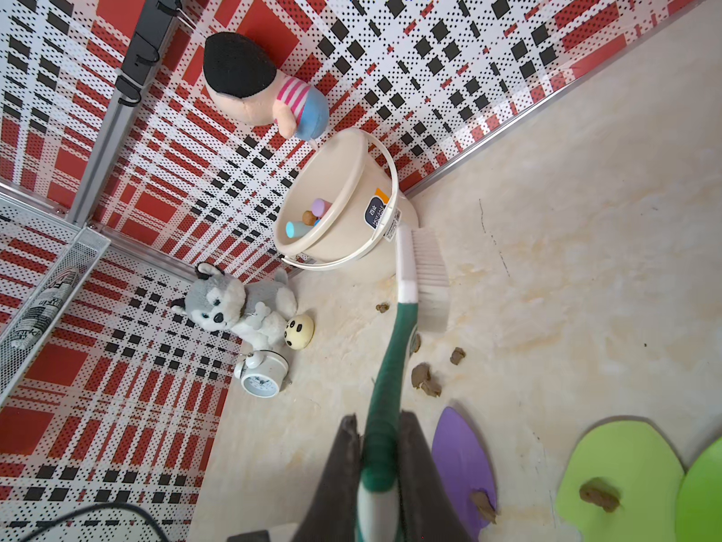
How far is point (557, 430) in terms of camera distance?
0.278m

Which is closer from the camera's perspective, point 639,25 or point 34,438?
point 639,25

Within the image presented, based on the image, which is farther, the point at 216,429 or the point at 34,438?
the point at 216,429

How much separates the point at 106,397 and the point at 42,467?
13.1 cm

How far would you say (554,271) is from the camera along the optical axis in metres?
0.339

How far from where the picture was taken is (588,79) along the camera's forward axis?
17.00 inches

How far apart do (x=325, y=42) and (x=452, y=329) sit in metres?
0.442

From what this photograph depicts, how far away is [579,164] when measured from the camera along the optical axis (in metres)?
0.373

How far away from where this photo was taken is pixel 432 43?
17.96 inches

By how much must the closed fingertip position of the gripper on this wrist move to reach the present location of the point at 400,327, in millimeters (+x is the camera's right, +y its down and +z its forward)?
(12, -26, 40)

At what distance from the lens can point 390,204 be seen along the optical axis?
448 mm

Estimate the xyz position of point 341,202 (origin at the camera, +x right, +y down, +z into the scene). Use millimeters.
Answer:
(-24, -84, 397)

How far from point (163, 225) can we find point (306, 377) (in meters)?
0.515

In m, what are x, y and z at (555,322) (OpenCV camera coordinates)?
(0.211, 0.051, 0.317)

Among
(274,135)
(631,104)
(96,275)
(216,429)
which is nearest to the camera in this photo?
(631,104)

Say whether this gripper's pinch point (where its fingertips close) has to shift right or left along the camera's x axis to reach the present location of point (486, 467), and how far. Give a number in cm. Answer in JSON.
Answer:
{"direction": "right", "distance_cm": 12.1}

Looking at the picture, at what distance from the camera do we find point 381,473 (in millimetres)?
76

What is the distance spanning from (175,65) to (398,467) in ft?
2.041

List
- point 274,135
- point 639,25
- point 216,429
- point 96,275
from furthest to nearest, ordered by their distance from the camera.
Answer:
point 216,429 → point 96,275 → point 274,135 → point 639,25

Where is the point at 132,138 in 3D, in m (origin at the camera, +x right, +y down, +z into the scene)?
(-0.431, -0.234, 0.594)

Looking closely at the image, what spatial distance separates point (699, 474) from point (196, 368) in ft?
3.088

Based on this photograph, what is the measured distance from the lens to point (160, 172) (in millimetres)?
657

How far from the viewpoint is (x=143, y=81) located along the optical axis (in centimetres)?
47.4

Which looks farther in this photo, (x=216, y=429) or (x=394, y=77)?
(x=216, y=429)

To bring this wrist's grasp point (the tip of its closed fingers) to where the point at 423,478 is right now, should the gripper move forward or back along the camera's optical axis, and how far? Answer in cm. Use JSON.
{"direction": "back", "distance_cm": 2.7}

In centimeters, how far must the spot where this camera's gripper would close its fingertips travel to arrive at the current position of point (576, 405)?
27.5

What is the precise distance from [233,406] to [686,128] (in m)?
0.928
